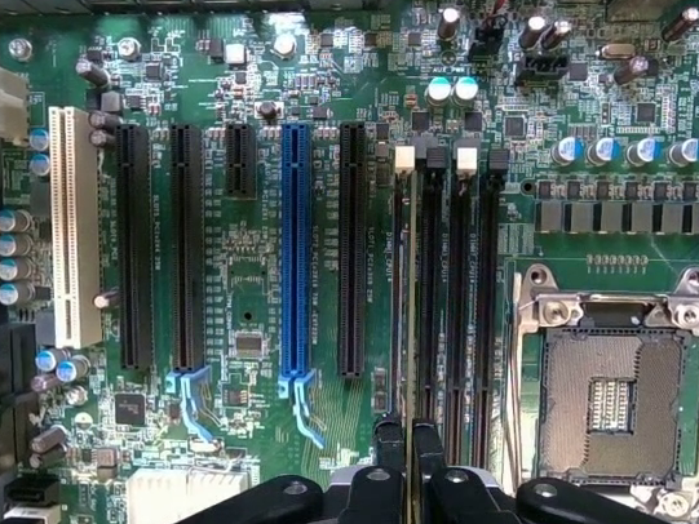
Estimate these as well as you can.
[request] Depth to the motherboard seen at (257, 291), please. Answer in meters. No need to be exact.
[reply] The depth is 0.19 meters.
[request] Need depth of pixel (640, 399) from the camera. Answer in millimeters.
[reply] I'd estimate 181 millimeters.
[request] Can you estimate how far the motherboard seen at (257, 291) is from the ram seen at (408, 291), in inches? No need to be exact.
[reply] Just about 2 inches.
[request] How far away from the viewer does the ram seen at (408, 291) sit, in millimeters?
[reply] The depth is 186 millimeters.
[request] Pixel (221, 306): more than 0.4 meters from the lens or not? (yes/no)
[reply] no
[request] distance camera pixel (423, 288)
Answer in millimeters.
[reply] That's 185 millimeters.
